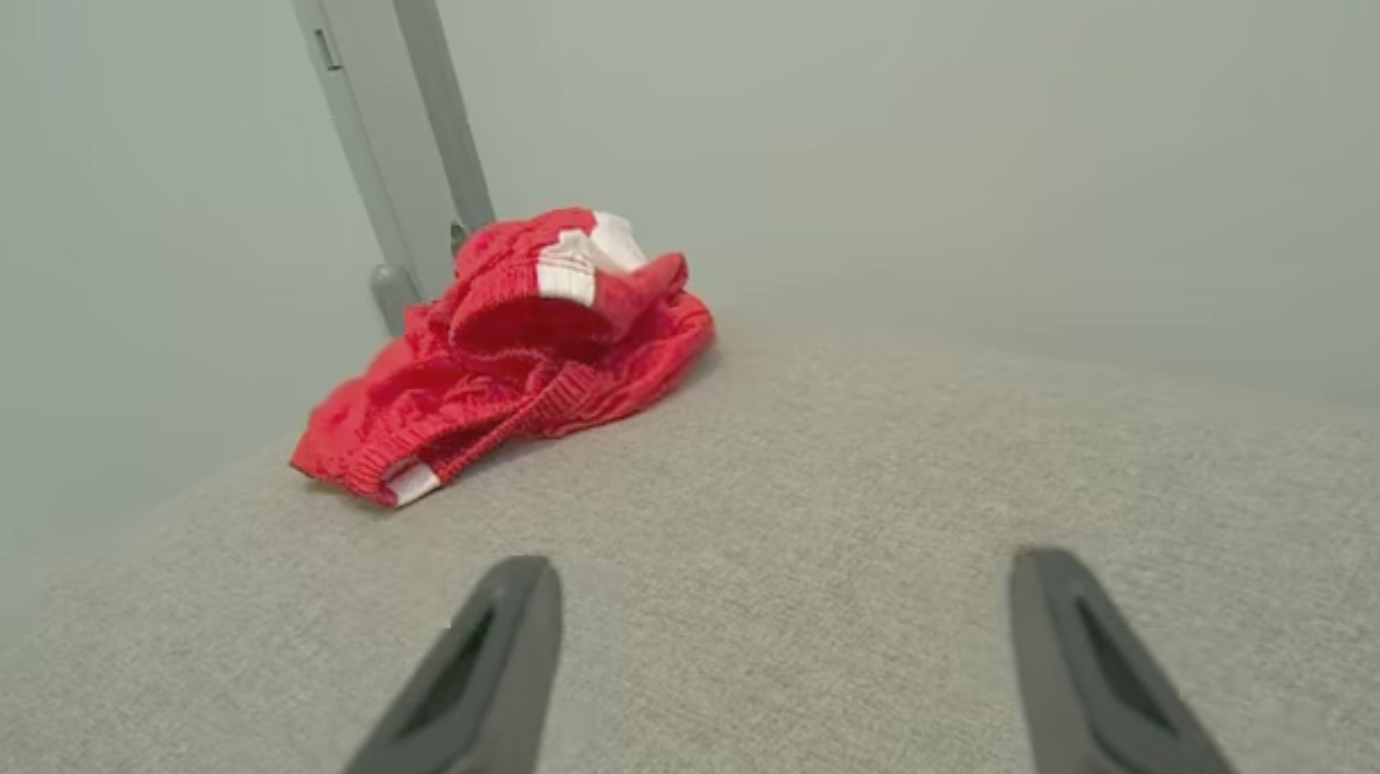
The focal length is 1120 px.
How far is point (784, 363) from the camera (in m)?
0.488
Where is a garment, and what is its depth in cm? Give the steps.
Pixel: (518, 351)
Opposite edges: (309, 421), (687, 269)
Size in pixels = √((687 - 309)² + (421 - 269)²) = 407 px
Real size ≈ 17.3 cm
Depth = focal length × real size / size in pixels = 1120 × 17.3 / 407 = 47.6 cm
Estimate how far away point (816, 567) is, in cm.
33.9
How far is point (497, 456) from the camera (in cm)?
44.6
